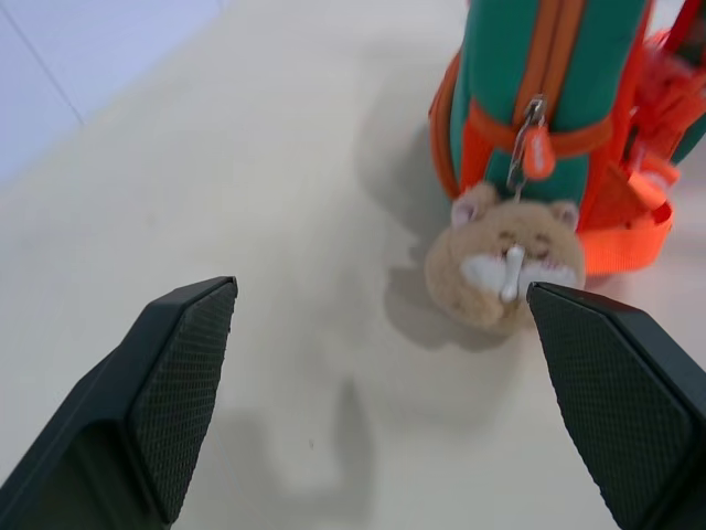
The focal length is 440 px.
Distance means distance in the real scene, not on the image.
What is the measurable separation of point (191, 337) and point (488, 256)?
6.03 inches

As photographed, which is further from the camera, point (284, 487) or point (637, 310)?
point (284, 487)

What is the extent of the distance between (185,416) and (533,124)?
179 mm

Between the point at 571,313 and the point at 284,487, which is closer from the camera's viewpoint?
the point at 571,313

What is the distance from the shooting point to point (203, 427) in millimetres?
82

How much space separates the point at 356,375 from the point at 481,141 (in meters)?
0.137

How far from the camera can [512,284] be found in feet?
0.638

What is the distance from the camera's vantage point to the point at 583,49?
0.551ft

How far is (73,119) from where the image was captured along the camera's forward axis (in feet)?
1.655

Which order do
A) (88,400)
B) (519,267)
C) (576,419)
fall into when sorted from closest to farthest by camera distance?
1. (88,400)
2. (576,419)
3. (519,267)

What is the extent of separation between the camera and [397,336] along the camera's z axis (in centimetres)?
24.8

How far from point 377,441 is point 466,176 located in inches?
5.61

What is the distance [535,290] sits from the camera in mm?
106

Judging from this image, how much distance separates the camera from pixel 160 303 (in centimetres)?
7.8

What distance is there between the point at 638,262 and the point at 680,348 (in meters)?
0.190

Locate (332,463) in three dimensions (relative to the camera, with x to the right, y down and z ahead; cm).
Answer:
(-1.0, 9.6, 21.5)

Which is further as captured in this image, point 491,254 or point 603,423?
point 491,254

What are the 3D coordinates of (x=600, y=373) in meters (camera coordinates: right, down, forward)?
(0.043, 0.018, 0.075)

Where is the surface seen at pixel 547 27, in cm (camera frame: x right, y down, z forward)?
(7.5, -9.3, 16.7)

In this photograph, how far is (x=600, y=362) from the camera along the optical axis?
75 mm

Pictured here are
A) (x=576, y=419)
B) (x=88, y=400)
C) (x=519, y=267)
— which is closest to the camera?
(x=88, y=400)

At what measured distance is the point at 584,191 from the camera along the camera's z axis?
212 millimetres

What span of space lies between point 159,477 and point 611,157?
22.9 cm
